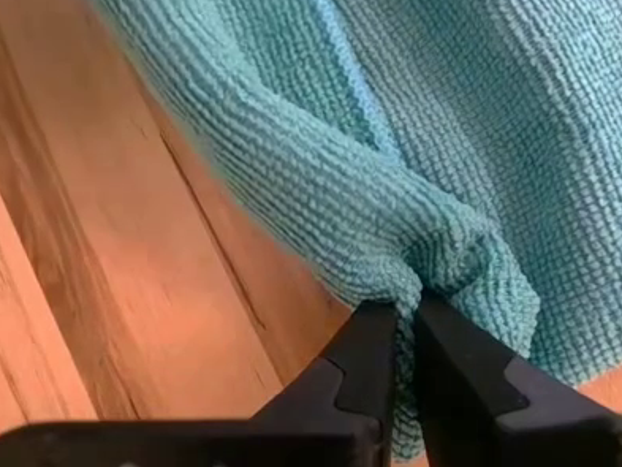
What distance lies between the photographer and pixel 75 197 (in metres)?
0.12

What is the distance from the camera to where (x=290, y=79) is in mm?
112

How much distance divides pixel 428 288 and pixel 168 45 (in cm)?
7.0

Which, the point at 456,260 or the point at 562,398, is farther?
the point at 456,260

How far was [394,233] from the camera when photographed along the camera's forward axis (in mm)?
97

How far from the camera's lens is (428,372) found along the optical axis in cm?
8.6

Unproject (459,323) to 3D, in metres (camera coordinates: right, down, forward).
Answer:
(0.025, 0.015, 0.086)

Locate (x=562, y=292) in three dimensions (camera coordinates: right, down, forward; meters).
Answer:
(0.050, 0.012, 0.099)

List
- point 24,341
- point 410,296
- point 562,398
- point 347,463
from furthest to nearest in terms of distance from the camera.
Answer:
point 24,341, point 410,296, point 562,398, point 347,463

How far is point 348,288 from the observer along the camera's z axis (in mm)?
96

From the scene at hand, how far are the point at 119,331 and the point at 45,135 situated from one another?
5.0cm

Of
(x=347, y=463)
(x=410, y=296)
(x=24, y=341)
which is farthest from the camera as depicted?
(x=24, y=341)

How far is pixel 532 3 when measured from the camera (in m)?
0.10

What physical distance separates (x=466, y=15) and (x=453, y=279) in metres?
0.06

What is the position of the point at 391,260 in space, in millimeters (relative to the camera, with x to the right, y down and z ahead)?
(16, 5, 97)

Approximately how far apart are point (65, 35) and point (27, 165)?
32mm

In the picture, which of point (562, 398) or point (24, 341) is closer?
point (562, 398)

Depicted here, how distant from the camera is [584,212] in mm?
97

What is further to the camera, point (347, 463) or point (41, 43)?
point (41, 43)

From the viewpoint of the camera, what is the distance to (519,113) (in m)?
0.10

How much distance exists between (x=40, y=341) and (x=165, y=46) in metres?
0.07

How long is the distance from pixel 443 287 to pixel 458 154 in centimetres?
2.9

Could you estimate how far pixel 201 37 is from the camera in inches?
4.07
